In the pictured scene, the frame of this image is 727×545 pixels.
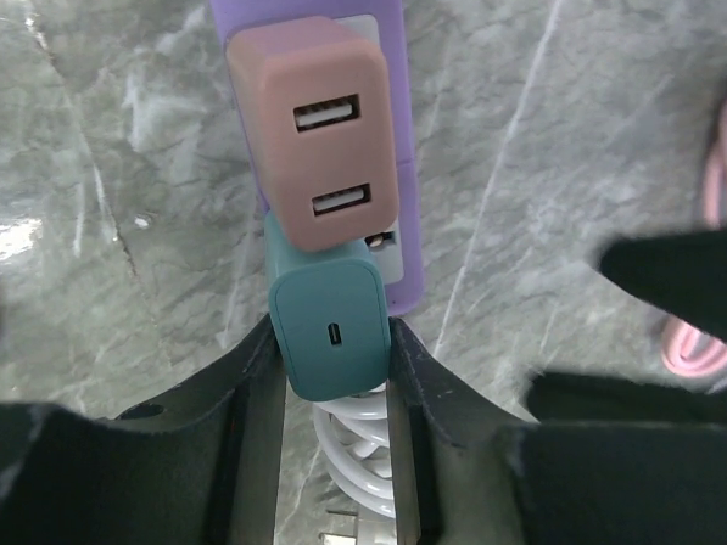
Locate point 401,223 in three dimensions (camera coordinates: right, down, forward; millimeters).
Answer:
(12, -16, 154)

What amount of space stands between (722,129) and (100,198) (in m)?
0.297

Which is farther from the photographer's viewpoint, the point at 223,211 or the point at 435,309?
the point at 435,309

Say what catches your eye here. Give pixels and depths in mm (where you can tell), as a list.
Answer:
- teal plug (331, 297): 111 mm
- purple power strip (322, 4): 117 mm
- white coiled cord (358, 455)

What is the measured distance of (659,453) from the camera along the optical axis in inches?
1.26

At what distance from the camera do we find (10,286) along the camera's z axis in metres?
0.149

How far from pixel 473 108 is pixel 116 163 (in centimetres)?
13.3

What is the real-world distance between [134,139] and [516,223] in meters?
0.167

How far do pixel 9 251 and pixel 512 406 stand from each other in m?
0.265

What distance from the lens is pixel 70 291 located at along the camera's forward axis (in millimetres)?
157

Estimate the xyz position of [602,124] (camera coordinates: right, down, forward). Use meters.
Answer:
(0.113, -0.070, 0.224)

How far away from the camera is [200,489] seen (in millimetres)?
67

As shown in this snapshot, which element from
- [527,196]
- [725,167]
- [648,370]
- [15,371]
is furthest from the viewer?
[648,370]

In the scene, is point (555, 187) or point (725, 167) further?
point (725, 167)

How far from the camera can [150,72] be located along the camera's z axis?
0.140m

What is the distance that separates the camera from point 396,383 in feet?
0.372

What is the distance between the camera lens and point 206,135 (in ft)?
0.506

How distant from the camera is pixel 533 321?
266 mm
